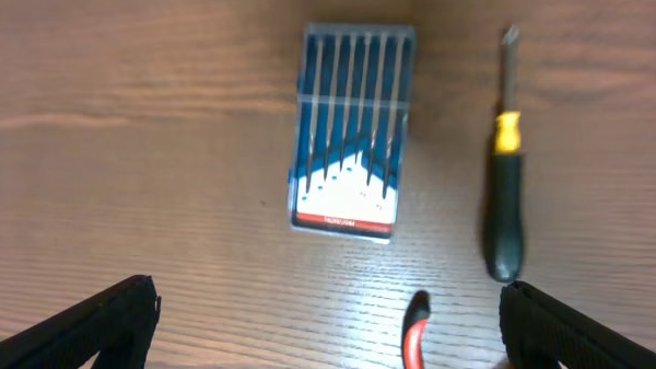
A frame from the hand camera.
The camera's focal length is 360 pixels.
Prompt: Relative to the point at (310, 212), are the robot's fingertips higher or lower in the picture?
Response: In the picture, the robot's fingertips appear lower than the point at (310, 212).

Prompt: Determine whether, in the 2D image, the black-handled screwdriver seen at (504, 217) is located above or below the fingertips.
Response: In the 2D image, the black-handled screwdriver seen at (504, 217) is above the fingertips.

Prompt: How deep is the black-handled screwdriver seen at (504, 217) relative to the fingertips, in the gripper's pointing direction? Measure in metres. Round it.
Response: Estimated 0.11m.

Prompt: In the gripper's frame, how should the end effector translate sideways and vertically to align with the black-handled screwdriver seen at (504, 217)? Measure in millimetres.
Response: You'd move 104mm right and 44mm down.

